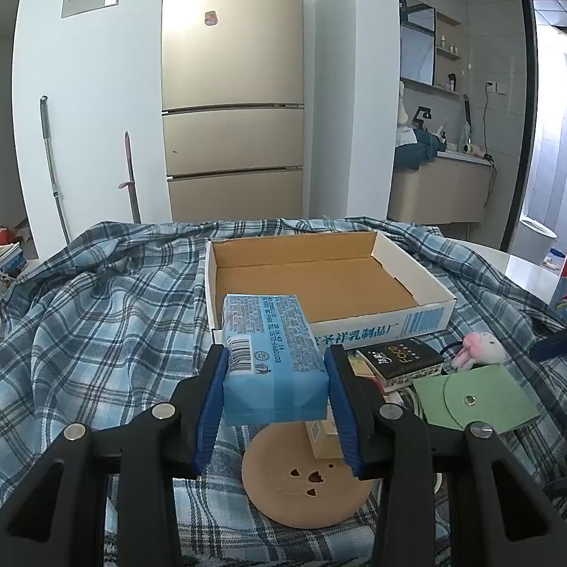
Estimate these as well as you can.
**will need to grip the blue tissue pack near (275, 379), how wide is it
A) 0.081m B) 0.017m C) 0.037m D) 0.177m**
C

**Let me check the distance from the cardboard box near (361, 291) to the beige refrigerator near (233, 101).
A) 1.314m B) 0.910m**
B

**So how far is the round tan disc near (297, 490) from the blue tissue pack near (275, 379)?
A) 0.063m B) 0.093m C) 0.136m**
B

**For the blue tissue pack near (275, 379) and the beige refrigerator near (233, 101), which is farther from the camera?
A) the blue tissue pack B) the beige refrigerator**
B

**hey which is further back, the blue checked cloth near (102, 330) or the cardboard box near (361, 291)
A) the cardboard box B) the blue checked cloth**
A

